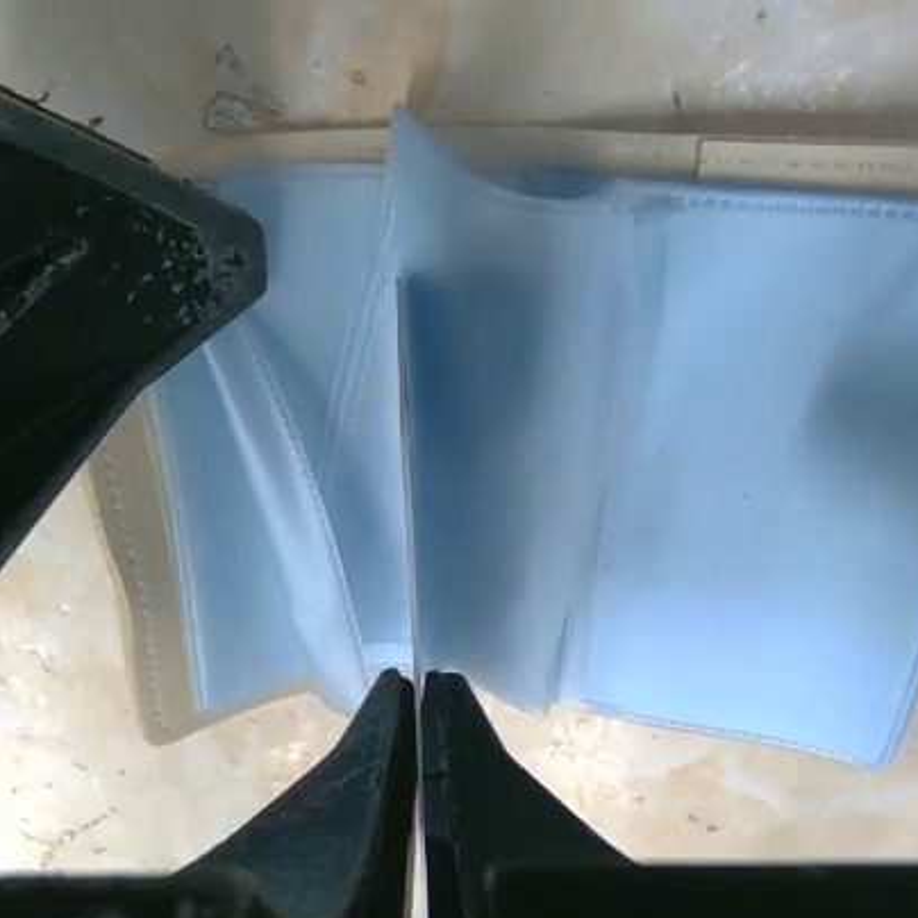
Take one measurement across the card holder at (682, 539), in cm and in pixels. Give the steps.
Actual span ≈ 9.7 cm
Edge pixels: (616, 714), (636, 138)
Apparent span = √((636 - 616)² + (714 - 138)²) = 576 px
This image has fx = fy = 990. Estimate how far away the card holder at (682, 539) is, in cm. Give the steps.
Depth = focal length · actual span / apparent span = 990 · 9.7 / 576 = 16.7 cm
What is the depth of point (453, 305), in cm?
14.8
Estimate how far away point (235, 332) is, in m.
0.155
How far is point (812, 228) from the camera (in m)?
0.134
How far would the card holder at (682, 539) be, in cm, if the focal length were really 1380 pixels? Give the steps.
Depth = focal length · actual span / apparent span = 1380 · 9.7 / 576 = 23.2 cm
